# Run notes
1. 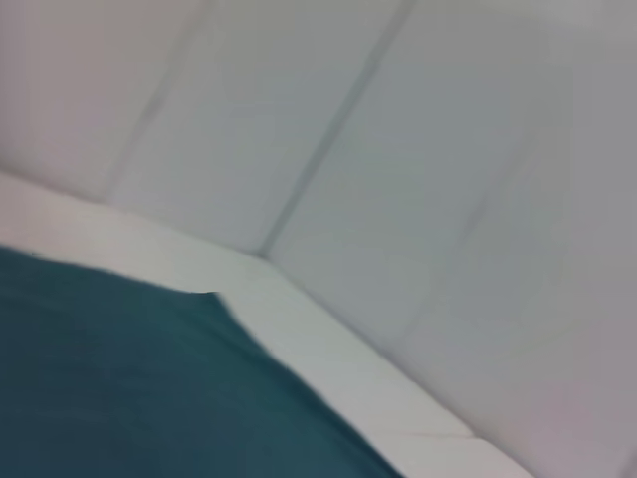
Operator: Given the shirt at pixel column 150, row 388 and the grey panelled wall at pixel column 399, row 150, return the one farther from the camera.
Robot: The grey panelled wall.
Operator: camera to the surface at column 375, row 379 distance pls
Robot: 35.4 inches.
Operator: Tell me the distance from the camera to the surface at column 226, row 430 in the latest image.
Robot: 20.2 inches.
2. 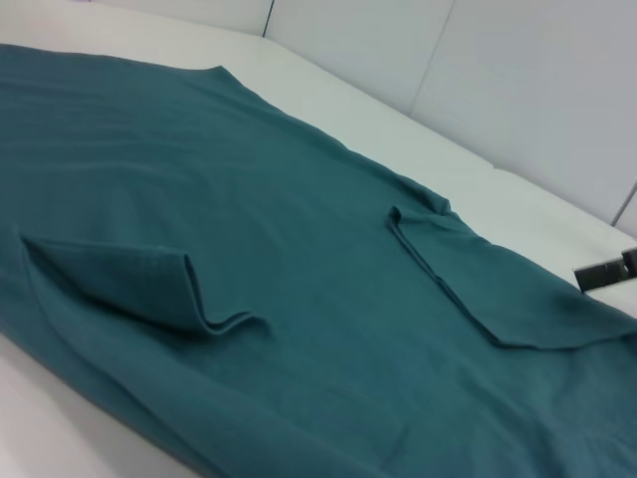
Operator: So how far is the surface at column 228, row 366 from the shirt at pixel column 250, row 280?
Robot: 3.6 inches.
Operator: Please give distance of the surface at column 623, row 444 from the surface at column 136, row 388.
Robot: 11.3 inches.
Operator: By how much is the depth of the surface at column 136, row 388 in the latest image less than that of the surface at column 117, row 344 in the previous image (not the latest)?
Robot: 11.3 inches.
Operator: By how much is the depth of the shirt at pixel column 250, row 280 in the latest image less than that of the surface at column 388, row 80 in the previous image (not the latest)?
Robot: 31.7 inches.
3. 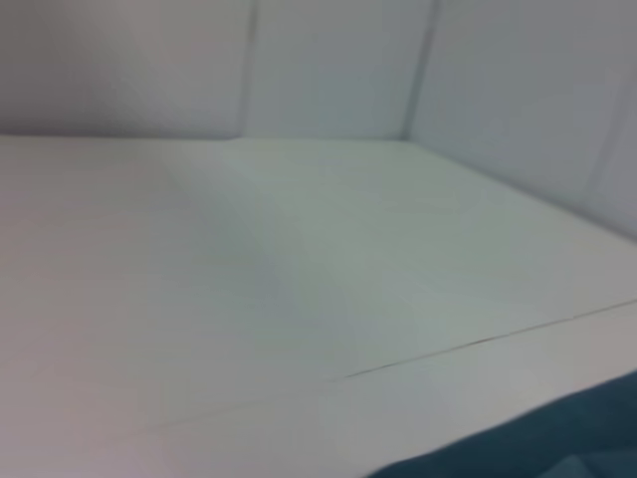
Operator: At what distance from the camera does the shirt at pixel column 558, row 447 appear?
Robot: 16.6 inches.
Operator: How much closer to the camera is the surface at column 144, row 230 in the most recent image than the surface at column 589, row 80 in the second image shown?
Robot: 10.4 inches.
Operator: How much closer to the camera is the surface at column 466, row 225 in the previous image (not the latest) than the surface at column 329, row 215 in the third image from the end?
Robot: 23.8 inches.
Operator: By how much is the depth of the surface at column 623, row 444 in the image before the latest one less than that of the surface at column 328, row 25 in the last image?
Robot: 25.8 inches.
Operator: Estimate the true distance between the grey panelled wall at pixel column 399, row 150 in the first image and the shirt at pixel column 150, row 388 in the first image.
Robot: 29.7 inches.
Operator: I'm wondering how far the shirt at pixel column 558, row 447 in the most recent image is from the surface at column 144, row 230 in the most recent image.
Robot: 16.4 inches.
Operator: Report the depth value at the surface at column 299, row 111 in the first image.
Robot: 46.7 inches.
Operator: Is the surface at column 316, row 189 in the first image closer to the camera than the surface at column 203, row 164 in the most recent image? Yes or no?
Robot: No.
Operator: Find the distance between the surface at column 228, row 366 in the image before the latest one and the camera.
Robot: 12.2 inches.
